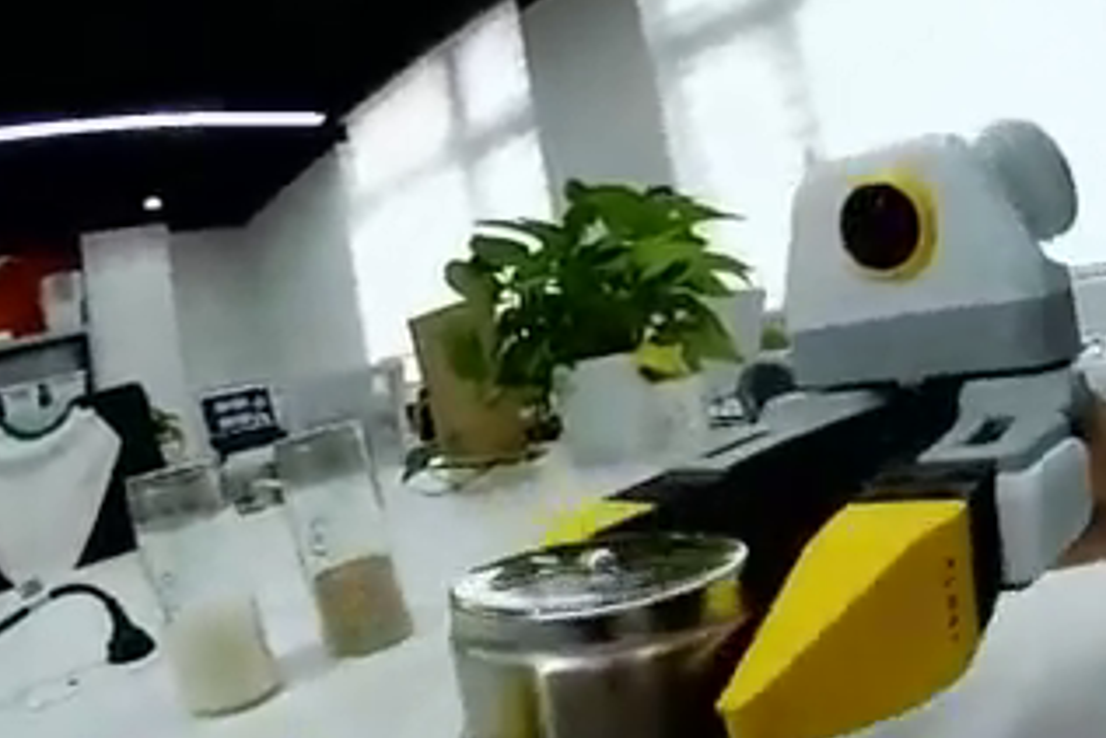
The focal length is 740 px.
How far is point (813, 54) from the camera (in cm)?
221.8
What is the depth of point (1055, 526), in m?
0.11
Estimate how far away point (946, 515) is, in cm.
9.5
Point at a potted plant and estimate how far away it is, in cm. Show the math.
Position in the image: (600, 292)
Endpoints: (526, 397), (679, 193)
Apparent size = sqrt((679 - 526)**2 + (397 - 193)**2) = 255 px
Physical size ~ 32.6 cm
Distance = focal length * physical size / apparent size = 740 * 32.6 / 255 = 94.6 cm
